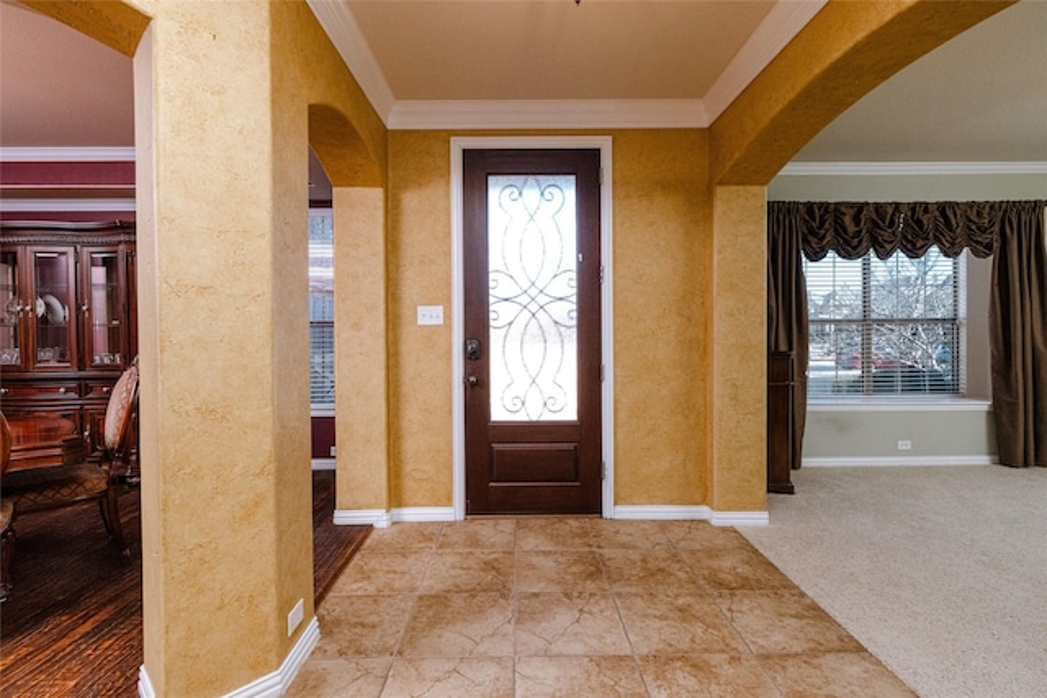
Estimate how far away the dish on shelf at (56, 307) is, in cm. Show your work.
Edges: (51, 294), (59, 325)
True size ≈ 26.6 cm
Apparent size = √((59 − 51)² + (325 − 294)²) = 32 px
Focal length ≈ 470 px
Depth = focal length × true size / apparent size = 470 × 26.6 / 32 = 390.7 cm
